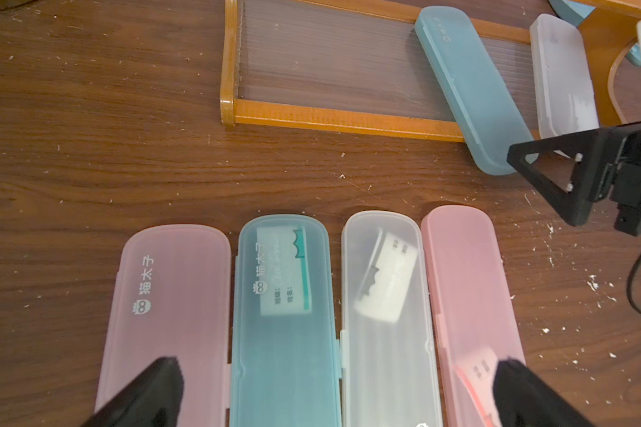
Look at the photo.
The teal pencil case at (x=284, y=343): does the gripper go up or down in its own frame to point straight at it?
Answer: Move the gripper down.
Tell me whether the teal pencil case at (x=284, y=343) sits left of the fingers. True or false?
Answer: true
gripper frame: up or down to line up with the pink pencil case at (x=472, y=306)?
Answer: Move the gripper down.
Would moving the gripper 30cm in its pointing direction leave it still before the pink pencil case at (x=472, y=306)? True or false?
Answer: false
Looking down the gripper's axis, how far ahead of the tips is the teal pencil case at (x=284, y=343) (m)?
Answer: Looks like 0.09m.
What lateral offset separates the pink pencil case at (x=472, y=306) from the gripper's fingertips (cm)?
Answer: Should be 11cm right.
